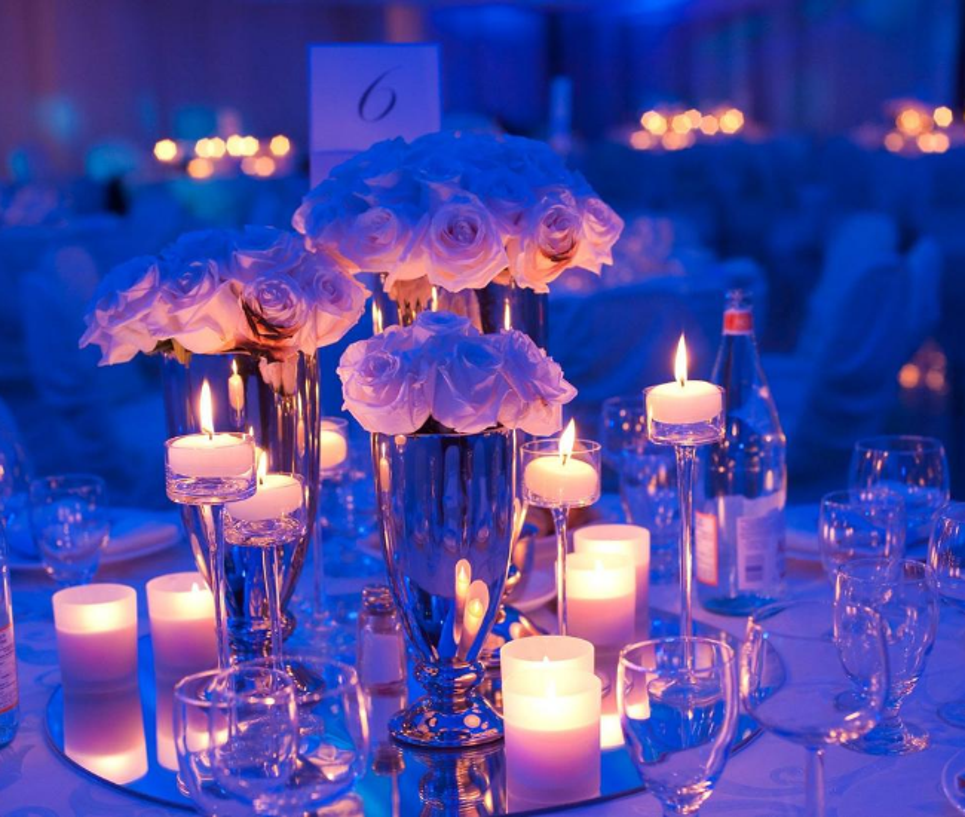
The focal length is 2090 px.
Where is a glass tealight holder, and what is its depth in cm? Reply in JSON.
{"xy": [560, 493], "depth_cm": 184.1}
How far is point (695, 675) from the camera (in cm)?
148.2
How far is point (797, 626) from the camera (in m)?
1.561
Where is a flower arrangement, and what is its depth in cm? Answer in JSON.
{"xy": [459, 214], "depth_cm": 178.9}
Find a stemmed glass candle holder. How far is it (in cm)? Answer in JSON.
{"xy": [686, 431], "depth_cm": 178.3}
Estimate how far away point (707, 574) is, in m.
2.088
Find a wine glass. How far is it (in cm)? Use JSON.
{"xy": [901, 639], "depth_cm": 165.2}
